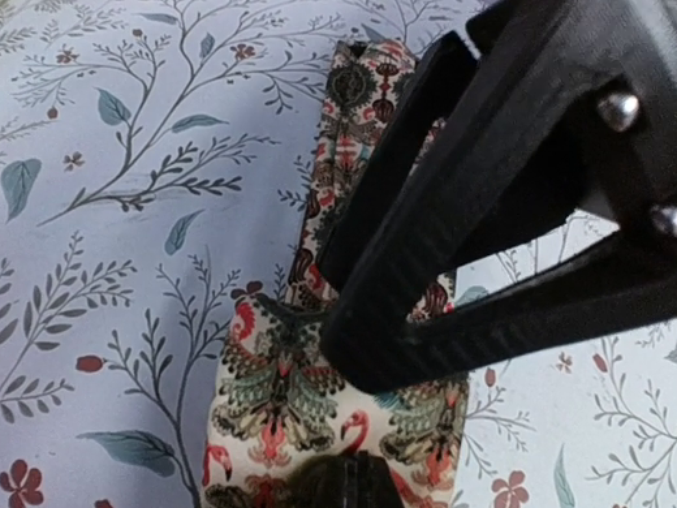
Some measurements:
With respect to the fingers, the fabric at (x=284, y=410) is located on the left.
